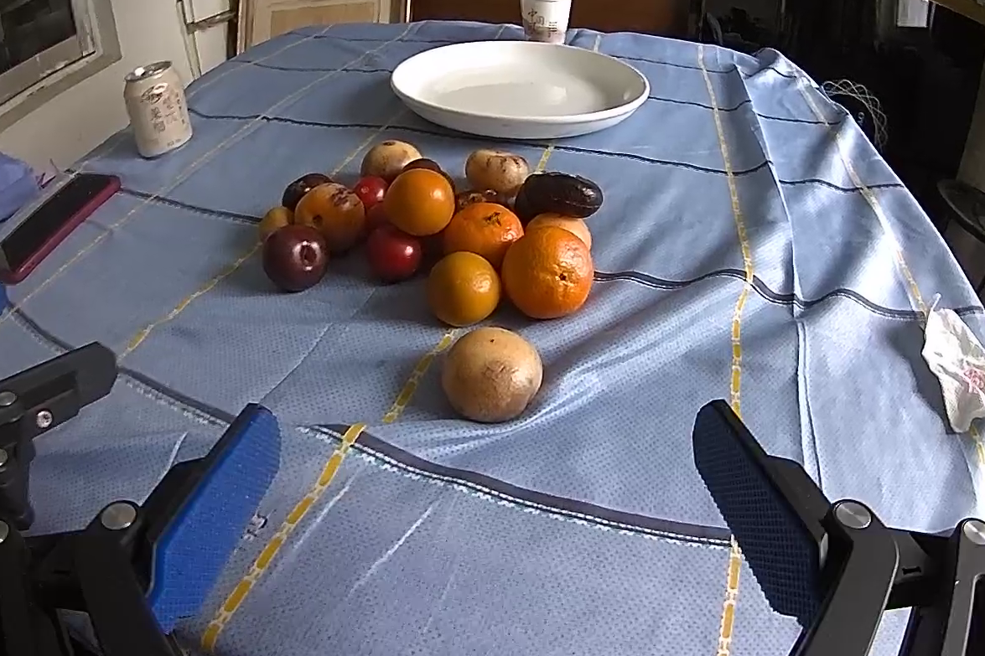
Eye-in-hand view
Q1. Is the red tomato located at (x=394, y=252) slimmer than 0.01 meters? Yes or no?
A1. no

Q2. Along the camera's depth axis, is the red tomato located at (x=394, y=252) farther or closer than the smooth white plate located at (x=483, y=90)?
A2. closer

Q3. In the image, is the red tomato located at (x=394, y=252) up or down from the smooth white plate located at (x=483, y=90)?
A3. down

